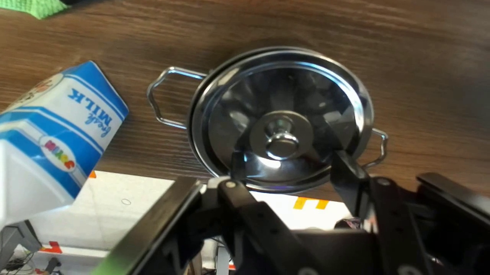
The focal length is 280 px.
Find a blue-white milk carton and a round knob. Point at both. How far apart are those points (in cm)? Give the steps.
Blue-white milk carton: pixel (60, 123), depth ≈ 13.2 cm
Round knob: pixel (283, 143), depth ≈ 17.1 cm
Offset in the image plane ≈ 11.0 cm
Depth offset = 17.1 − 13.2 = 3.9 cm
Distance = √(offset in the image plane² + depth offset²) = √(11.0² + 3.9²) = 11.7 cm
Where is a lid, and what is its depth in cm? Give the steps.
Position in the image: (283, 110)
Edge pixels: (189, 123), (372, 118)
Size in the image = √((372 − 189)² + (123 − 118)²) = 183 px
Real size ≈ 10.9 cm
Distance from the camera = focal length × real size ÷ size in the image = 280 × 10.9 ÷ 183 = 16.7 cm
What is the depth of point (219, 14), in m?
0.159
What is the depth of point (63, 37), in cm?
16.9
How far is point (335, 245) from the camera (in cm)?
9.0
